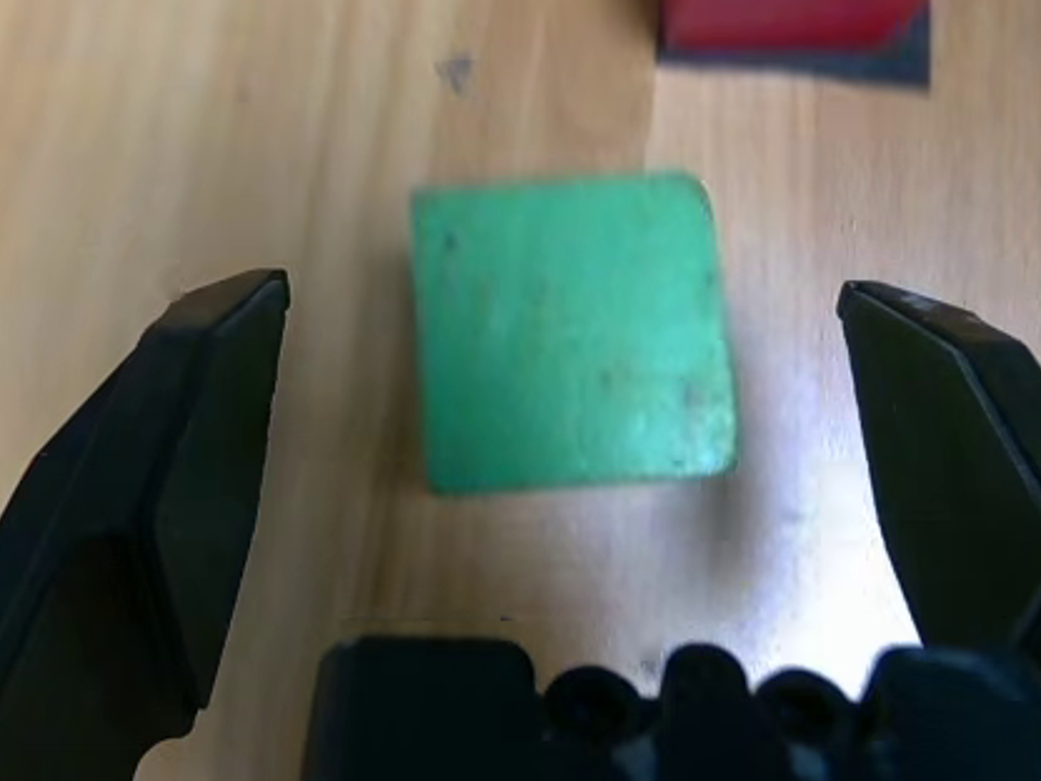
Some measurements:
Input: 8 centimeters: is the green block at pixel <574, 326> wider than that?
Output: no
